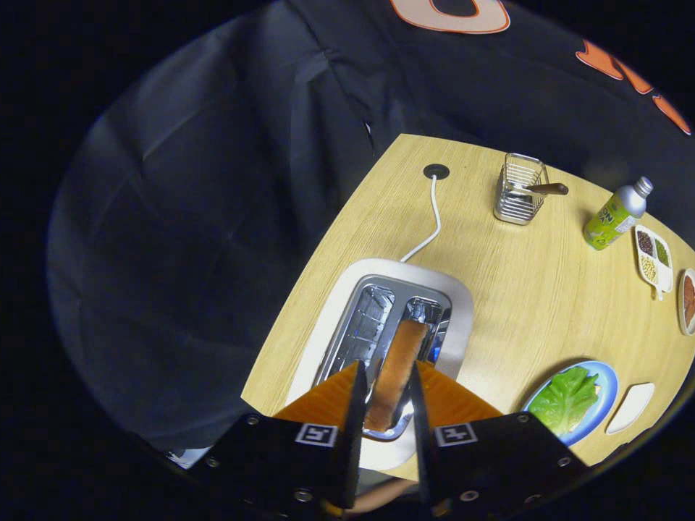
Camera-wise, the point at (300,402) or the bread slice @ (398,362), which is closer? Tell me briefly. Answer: The point at (300,402) is nearer.
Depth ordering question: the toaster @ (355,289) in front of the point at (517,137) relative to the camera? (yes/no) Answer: yes
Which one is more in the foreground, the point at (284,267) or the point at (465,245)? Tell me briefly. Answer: Looks like the point at (465,245).
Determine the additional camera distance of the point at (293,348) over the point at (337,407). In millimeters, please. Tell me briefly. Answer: My estimate is 313 mm.
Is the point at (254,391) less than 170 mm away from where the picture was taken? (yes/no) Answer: no
